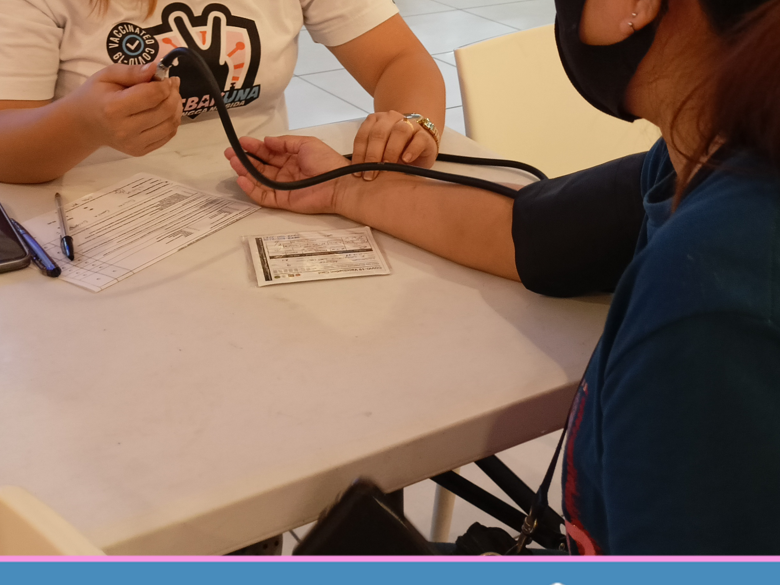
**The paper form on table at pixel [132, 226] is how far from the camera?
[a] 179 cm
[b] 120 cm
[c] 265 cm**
[b]

